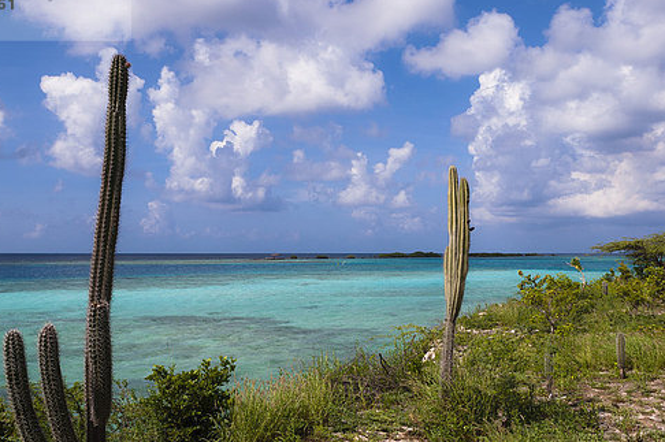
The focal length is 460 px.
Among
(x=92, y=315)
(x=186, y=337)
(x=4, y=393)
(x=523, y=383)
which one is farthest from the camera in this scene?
(x=186, y=337)

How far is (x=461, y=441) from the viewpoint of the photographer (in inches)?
213

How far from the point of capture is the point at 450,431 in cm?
554

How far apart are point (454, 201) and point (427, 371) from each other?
258 centimetres

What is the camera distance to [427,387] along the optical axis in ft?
20.5

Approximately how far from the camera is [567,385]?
7.44m

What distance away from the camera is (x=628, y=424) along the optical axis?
5860 millimetres

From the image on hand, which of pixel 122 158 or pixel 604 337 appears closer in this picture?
pixel 122 158

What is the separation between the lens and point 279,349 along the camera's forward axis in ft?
49.3

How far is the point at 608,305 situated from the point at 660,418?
11458 millimetres

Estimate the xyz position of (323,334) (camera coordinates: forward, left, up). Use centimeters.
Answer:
(1767, 34, -439)

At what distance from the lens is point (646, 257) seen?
26.0 meters

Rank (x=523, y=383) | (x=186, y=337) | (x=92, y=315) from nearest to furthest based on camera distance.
(x=92, y=315)
(x=523, y=383)
(x=186, y=337)

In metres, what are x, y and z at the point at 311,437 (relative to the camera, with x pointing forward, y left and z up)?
(6.03, 0.28, -2.84)

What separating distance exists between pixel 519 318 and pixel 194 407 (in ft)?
39.6

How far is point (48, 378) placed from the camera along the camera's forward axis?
3.68 meters

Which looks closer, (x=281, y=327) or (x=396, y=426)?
(x=396, y=426)

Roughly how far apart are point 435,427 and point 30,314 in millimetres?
25360

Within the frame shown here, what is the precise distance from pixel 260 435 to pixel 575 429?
3.95 metres

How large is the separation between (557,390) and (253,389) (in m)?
4.92

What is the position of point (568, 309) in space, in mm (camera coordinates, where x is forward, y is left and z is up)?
(10312, -5343, -2019)

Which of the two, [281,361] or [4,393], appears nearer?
[4,393]

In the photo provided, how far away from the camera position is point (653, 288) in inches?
529
